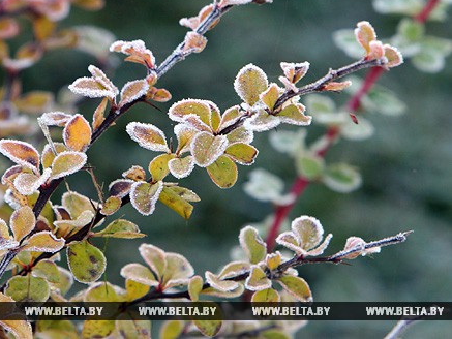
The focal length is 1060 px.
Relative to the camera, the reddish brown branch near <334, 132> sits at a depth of 54.7 cm.
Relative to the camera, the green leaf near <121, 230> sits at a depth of 36.4 cm.
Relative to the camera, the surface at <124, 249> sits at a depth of 70.0 cm.
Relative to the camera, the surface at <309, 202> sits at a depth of 73.4 cm.
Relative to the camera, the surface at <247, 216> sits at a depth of 73.0 cm.
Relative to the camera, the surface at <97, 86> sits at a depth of 35.9 cm.
